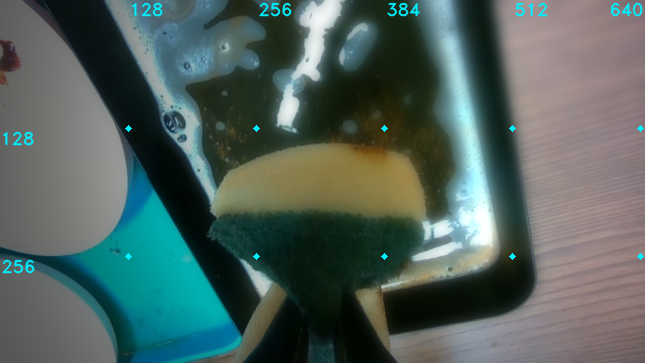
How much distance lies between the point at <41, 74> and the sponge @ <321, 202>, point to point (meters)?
Roughly 0.210 metres
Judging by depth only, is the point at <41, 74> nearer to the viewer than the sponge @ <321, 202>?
No
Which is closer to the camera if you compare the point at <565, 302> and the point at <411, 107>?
The point at <411, 107>
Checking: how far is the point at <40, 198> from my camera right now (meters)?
Roughly 0.228 metres
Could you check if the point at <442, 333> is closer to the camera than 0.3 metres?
Yes
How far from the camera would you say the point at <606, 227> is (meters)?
Roughly 0.205 metres
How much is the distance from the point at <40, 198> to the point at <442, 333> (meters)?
Roughly 0.312 metres
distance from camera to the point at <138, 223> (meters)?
Roughly 0.240 metres
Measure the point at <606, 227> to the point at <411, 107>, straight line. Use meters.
Roughly 0.149 metres
